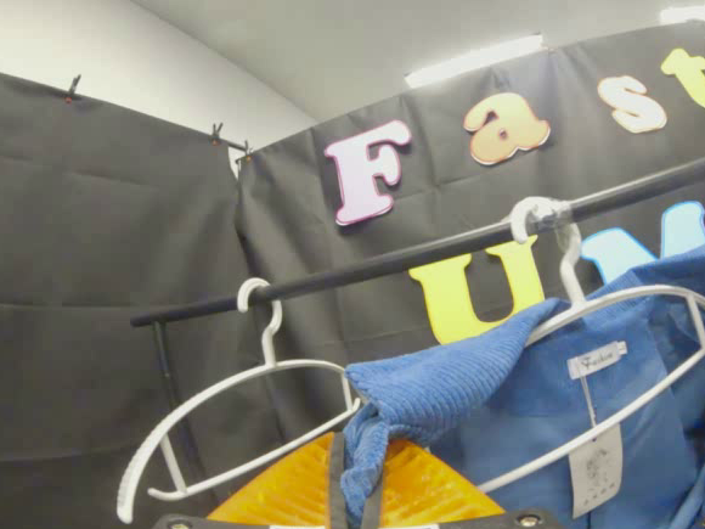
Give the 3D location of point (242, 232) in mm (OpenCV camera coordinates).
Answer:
(-379, -119, 1297)

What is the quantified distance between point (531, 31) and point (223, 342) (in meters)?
3.044

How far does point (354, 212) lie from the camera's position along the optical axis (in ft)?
3.796

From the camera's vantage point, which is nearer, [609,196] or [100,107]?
[609,196]

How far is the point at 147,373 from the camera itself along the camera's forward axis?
0.812 metres

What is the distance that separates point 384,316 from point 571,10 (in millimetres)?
2798

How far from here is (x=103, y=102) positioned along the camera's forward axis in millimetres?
999

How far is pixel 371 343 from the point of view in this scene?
97.1 centimetres

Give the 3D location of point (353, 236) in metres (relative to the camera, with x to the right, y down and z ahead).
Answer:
(0.002, -0.093, 1.149)

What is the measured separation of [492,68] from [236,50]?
2013 millimetres

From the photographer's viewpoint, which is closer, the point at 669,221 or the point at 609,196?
the point at 609,196

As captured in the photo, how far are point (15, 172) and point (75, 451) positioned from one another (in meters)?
0.763

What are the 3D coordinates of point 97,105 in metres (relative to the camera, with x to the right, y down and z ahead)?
(-0.841, -0.572, 0.974)

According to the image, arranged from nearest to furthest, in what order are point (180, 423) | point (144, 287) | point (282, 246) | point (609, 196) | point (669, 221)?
point (609, 196) → point (180, 423) → point (669, 221) → point (144, 287) → point (282, 246)

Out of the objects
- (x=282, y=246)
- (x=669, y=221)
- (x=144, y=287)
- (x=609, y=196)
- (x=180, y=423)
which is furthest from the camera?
(x=282, y=246)

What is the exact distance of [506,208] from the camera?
100.9 cm

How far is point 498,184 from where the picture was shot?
1.033 m

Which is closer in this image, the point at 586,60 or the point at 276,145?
the point at 586,60

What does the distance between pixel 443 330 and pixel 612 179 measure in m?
0.674

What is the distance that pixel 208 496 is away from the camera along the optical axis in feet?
2.478

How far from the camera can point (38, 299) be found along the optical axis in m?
0.650

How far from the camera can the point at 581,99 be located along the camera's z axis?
3.205 ft

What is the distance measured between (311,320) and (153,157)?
791mm
